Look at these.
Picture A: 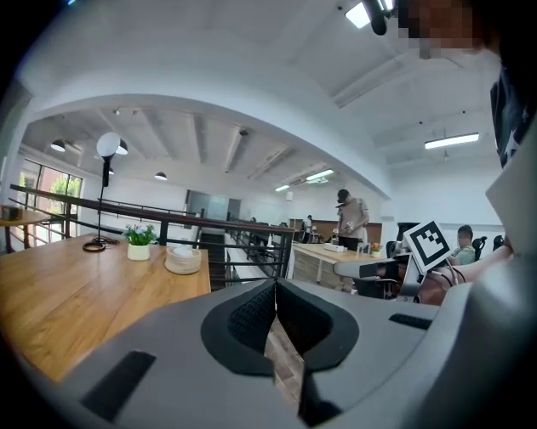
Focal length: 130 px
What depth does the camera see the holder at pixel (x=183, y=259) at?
approximately 1.7 feet
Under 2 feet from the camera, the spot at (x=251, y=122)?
no
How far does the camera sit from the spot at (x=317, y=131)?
approximately 5.5 feet
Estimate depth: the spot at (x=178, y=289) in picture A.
approximately 1.3 feet
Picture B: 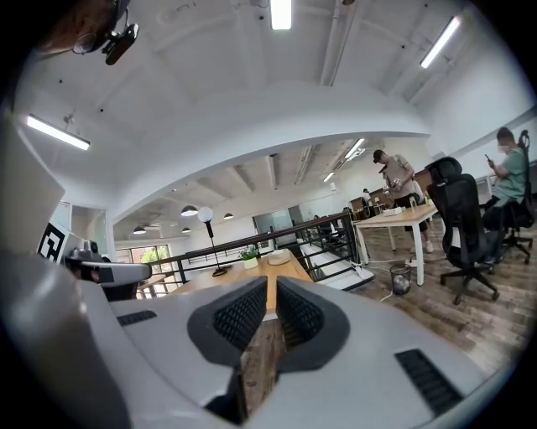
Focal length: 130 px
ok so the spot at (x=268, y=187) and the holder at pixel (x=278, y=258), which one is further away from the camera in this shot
the spot at (x=268, y=187)
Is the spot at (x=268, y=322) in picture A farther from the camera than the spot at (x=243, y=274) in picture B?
no
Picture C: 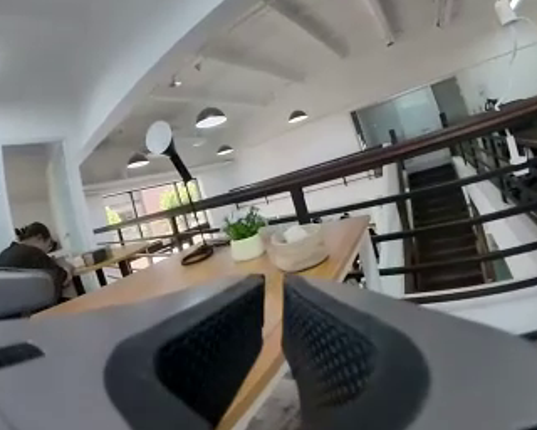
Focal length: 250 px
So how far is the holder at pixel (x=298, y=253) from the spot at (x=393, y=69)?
approximately 21.4 feet
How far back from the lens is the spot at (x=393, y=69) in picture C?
approximately 17.1 feet
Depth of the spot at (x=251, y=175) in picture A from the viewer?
approximately 21.4 feet
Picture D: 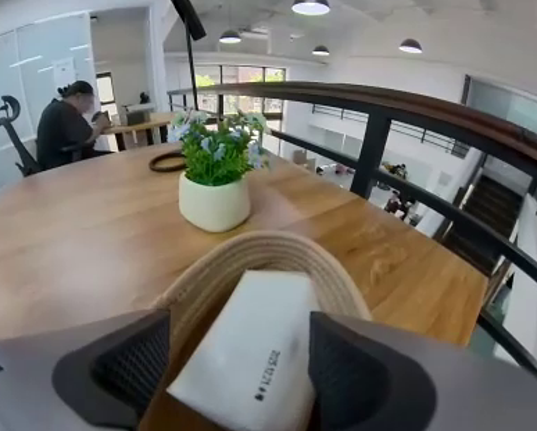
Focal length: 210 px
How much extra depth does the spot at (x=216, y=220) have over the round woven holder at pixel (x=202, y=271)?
approximately 0.5 feet
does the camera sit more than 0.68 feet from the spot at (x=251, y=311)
no
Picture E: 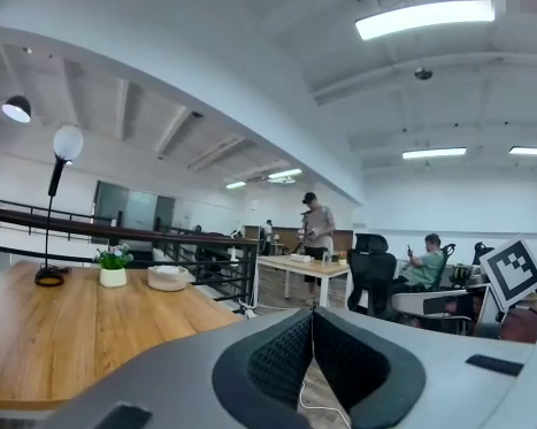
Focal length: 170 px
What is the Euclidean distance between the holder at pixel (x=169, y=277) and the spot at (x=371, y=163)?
approximately 16.5 feet
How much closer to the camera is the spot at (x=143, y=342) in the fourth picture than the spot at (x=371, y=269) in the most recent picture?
4.2 feet
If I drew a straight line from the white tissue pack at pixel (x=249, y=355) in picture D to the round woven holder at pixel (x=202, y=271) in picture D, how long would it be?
approximately 0.3 feet
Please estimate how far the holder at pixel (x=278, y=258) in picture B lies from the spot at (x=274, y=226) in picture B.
approximately 20.0 feet
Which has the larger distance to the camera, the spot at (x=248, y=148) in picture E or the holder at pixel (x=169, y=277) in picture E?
the spot at (x=248, y=148) in picture E
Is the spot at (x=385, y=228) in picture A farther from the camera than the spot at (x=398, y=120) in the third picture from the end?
no
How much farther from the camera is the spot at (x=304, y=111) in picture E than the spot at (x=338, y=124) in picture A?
2.0 feet
